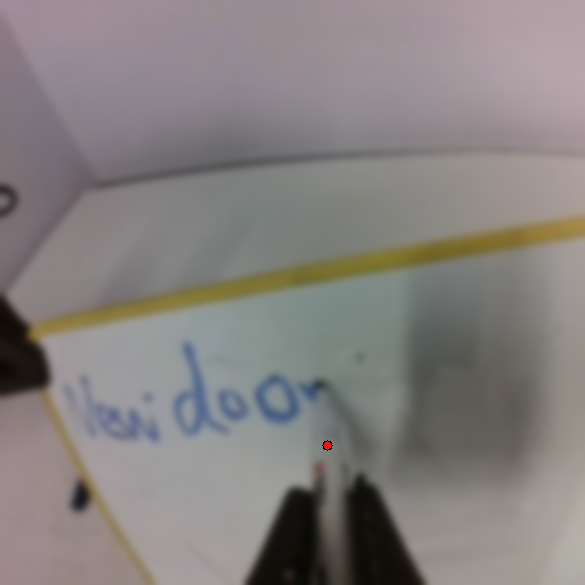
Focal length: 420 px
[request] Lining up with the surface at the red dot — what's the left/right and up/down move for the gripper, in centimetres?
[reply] left by 0.3 centimeters; up by 0.2 centimeters
